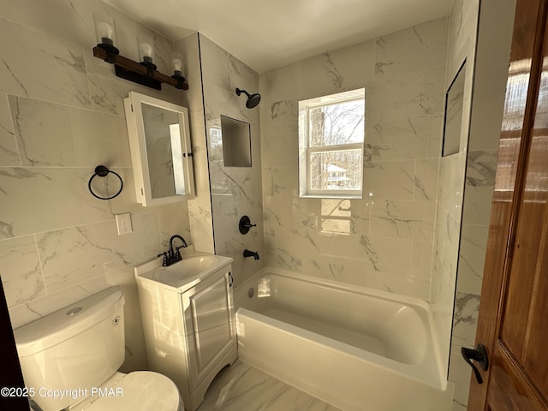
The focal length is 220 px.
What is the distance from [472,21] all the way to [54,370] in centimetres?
240

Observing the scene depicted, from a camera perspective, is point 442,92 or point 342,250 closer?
point 442,92

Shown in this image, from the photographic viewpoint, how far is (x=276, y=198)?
230 cm

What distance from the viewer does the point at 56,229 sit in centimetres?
112

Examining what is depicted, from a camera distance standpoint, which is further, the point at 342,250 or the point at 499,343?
the point at 342,250

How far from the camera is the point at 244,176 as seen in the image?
2092mm

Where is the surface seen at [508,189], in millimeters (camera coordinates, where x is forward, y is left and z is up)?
(521, -558, 38)

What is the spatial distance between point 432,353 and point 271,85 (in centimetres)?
246

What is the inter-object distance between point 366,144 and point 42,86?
6.68ft

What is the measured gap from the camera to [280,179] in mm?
2244

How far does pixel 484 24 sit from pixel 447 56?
782mm

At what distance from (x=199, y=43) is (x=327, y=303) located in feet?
7.84

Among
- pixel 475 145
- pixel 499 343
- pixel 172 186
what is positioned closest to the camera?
pixel 499 343

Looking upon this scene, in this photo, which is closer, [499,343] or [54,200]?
[499,343]

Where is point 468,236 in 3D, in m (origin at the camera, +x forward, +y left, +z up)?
(0.98, -0.87, -0.14)

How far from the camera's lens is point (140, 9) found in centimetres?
135

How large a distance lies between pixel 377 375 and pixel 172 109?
7.01ft

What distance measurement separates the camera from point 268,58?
6.39ft

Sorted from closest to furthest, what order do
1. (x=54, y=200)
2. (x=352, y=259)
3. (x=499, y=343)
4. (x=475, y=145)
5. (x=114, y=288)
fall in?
(x=499, y=343) < (x=475, y=145) < (x=54, y=200) < (x=114, y=288) < (x=352, y=259)

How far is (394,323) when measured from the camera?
179 cm

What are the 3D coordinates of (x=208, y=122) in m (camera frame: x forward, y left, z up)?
(1.68, 0.50, 0.63)

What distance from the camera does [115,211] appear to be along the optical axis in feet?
4.40

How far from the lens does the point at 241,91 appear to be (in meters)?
1.93
